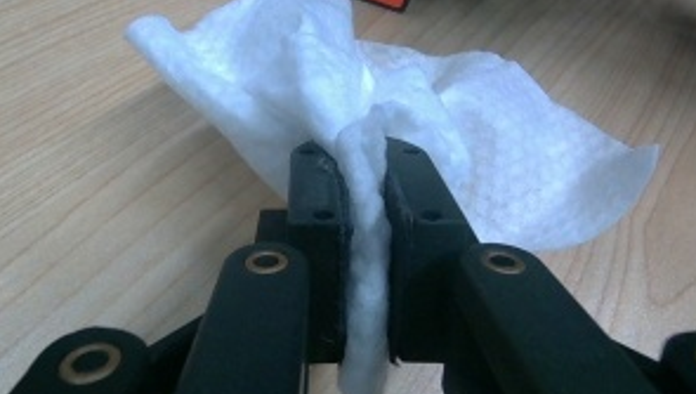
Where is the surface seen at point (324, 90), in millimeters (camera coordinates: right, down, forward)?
(-4, -19, 92)

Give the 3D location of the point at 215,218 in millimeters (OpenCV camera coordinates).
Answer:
(-34, 5, 129)

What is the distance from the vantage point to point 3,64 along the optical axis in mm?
139

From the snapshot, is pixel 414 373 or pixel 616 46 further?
pixel 616 46

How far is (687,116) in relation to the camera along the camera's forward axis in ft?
0.612

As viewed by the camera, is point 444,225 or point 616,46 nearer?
point 444,225

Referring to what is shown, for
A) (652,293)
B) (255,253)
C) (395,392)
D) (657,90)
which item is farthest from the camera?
(657,90)

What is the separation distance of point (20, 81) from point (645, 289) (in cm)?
18.3

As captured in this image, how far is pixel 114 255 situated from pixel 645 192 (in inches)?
6.03

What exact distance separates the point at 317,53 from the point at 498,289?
5.3 cm

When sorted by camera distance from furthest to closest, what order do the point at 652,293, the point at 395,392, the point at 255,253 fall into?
the point at 652,293 > the point at 395,392 > the point at 255,253

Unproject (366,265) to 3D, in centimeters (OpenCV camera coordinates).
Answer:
(0.3, 1.1, 8.7)

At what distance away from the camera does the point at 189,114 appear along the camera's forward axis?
14.3 centimetres

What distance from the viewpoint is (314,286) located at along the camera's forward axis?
0.263 feet

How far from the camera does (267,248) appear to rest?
0.243 feet

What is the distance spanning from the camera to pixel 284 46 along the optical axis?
0.314 feet

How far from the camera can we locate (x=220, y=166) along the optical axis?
137 mm

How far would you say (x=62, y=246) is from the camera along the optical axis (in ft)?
0.381

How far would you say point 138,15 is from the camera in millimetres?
160

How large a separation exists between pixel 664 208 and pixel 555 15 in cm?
8.8

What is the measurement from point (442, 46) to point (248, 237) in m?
0.101

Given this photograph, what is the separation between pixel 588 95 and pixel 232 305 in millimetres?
162

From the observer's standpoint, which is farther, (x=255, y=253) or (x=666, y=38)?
(x=666, y=38)
